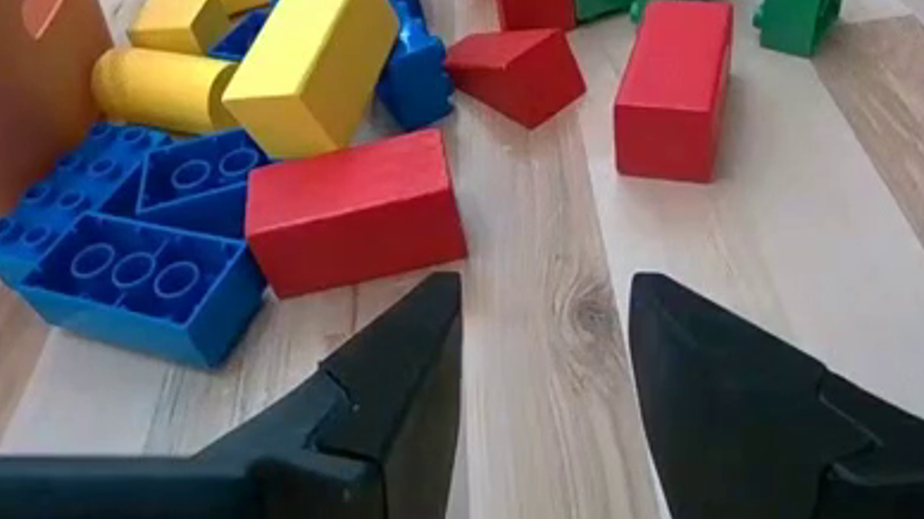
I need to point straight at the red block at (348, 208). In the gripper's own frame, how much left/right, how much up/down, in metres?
The alignment correction needed for the red block at (348, 208) in the gripper frame is 0.048 m left and 0.028 m down.
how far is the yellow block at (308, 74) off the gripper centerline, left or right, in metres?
0.061 m left to line up with the yellow block at (308, 74).
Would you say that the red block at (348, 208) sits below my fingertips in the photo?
No.
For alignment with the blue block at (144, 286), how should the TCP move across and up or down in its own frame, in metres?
The alignment correction needed for the blue block at (144, 286) in the gripper frame is 0.108 m left and 0.051 m down.
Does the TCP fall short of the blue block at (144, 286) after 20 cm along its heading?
no
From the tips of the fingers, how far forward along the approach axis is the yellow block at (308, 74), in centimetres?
Approximately 12.7 cm.
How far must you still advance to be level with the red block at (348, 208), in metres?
That'd be 0.106 m.
